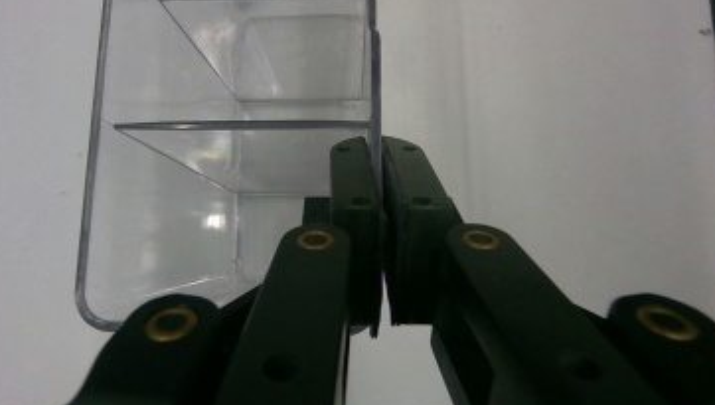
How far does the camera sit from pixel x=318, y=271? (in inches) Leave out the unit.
2.7
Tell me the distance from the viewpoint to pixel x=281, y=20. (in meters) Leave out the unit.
0.203
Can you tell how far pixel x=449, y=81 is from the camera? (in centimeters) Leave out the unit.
19.7
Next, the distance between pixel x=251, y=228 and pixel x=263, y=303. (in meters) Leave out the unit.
0.137
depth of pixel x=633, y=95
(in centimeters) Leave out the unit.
19.2
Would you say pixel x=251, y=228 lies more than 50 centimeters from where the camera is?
No.
